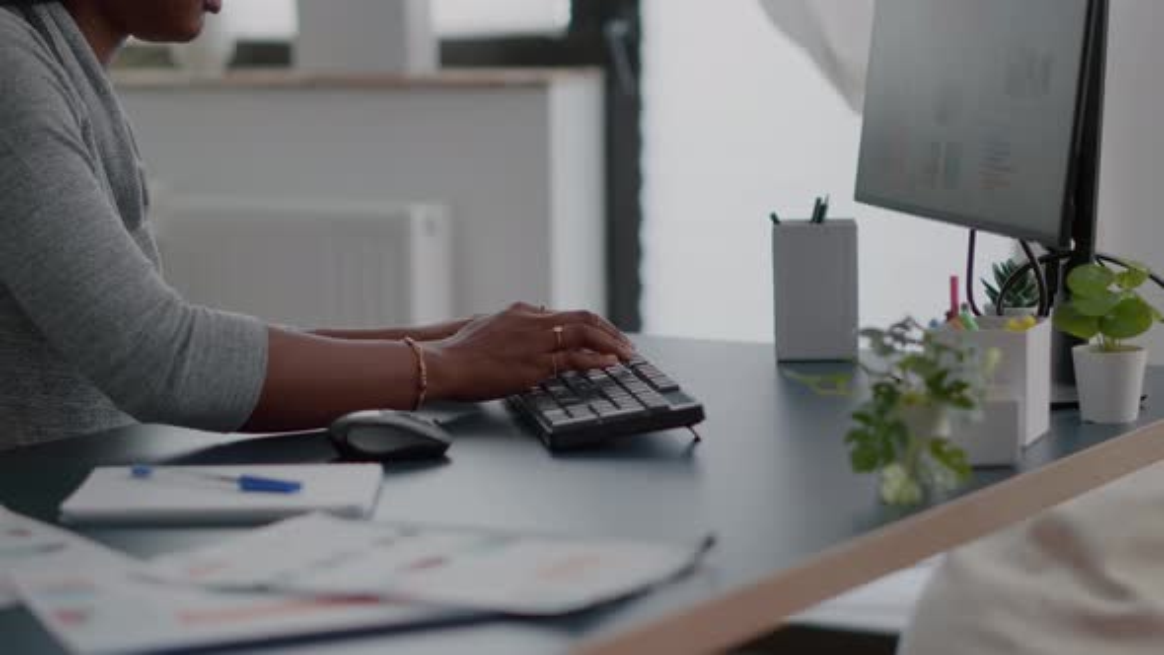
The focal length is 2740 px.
the white pen holder at 1009,391 grasp width:
0.3 feet.
the computer mouse at 387,436 depth value:
6.7 feet.
depth at the white pen holder at 1009,391:
6.5 feet.
depth reading for the blue pen on desk at 233,480:
6.4 feet.
